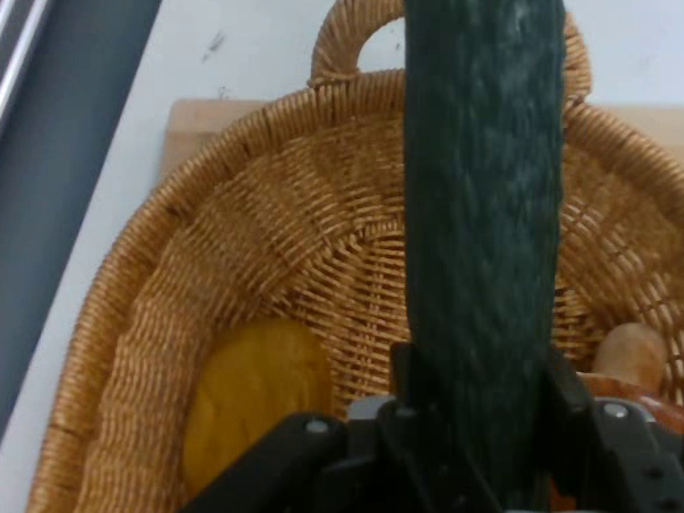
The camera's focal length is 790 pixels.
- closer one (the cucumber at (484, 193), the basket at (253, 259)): The cucumber
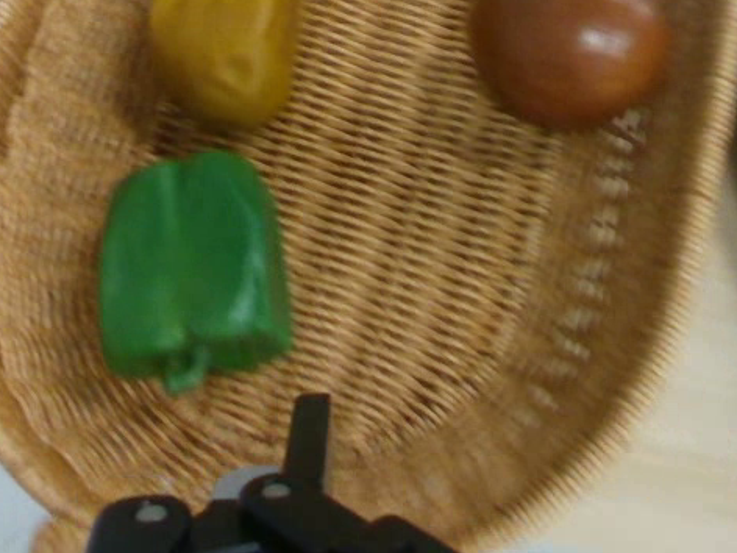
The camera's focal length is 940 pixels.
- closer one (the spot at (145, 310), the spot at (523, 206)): The spot at (145, 310)
